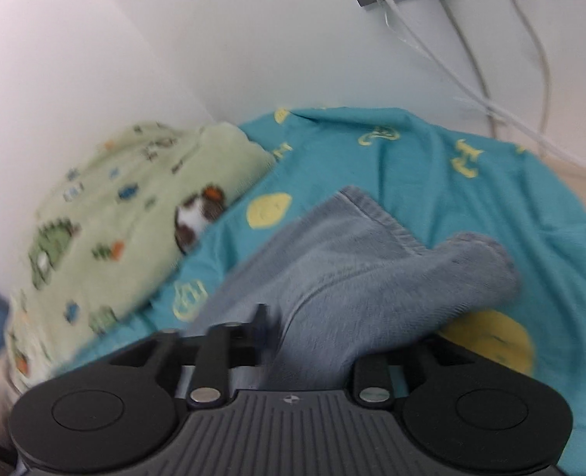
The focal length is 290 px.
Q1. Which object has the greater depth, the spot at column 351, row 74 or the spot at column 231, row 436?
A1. The spot at column 351, row 74

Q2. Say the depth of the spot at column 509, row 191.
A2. ~7.1 inches

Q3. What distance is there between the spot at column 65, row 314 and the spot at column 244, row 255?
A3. ~16.9 inches

